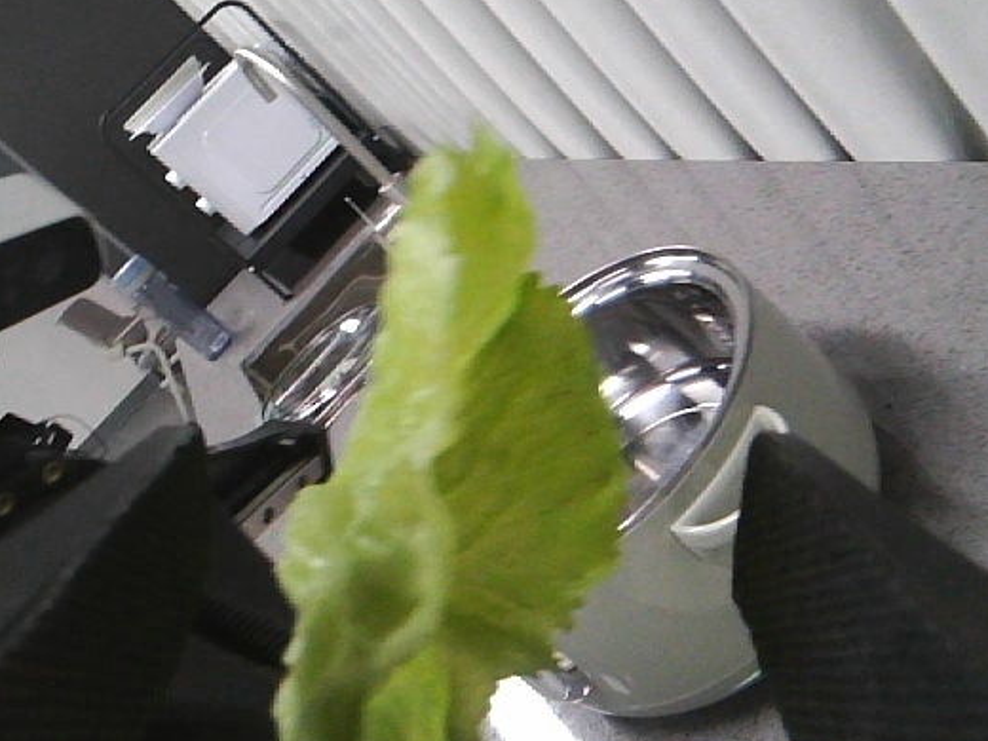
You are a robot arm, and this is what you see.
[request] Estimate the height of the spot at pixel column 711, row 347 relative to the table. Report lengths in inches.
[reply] 3.3
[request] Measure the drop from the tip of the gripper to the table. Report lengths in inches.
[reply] 13.5
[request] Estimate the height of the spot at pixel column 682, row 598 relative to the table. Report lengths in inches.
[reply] 3.6
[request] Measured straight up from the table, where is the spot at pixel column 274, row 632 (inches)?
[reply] 12.6
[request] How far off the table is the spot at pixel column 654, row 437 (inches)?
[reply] 1.9
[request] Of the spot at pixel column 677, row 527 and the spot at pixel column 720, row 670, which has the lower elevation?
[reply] spot at pixel column 720, row 670
